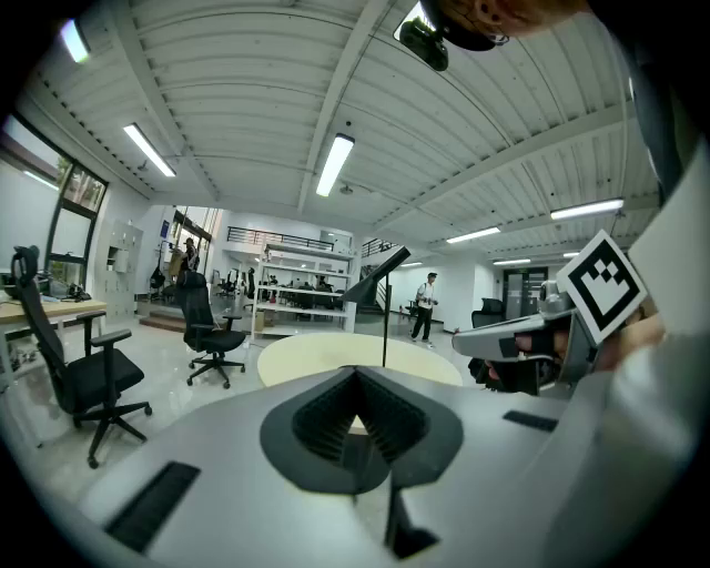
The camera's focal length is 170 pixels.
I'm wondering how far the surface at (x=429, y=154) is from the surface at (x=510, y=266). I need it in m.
It comes to 5.837m.
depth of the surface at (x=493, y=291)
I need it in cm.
The depth is 505.4cm.
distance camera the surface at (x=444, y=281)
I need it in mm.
5653mm.
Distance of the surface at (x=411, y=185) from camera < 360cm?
yep
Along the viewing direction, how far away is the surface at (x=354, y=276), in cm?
Roughly 389.3cm from the viewpoint.
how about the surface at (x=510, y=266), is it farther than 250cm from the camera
yep
